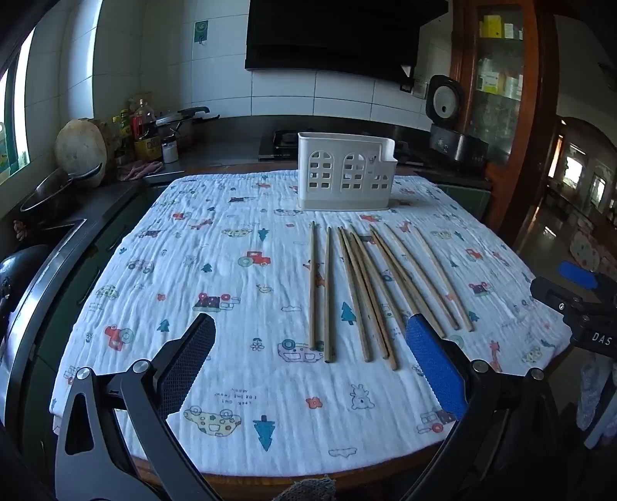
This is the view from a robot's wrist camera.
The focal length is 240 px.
What's the camera's distance to the surface at x=319, y=330?
a: 24.2 cm
b: 15.6 cm
a: 24.2 cm
What's the depth to the surface at x=350, y=278?
a: 112.9 cm
b: 58.5 cm
c: 15.7 cm
d: 30.3 cm
d: 30.3 cm
Determine the additional camera distance of the surface at x=341, y=125 over the surface at x=429, y=430.
a: 101.8 cm
b: 209.8 cm
c: 432.5 cm
a: 101.8 cm
Which one is closer to the lens, the surface at x=346, y=399 or the surface at x=332, y=303, in this image?
a: the surface at x=346, y=399
b: the surface at x=332, y=303
a: the surface at x=346, y=399
depth from camera for the surface at x=341, y=390
a: 96.0 cm
b: 18.7 cm
c: 55.6 cm
d: 32.3 cm
b: 18.7 cm
How far are the surface at x=350, y=278 and the surface at x=346, y=399 from each other?
a: 7.9 cm
b: 22.2 cm
c: 15.7 cm
d: 11.1 cm
c: 15.7 cm
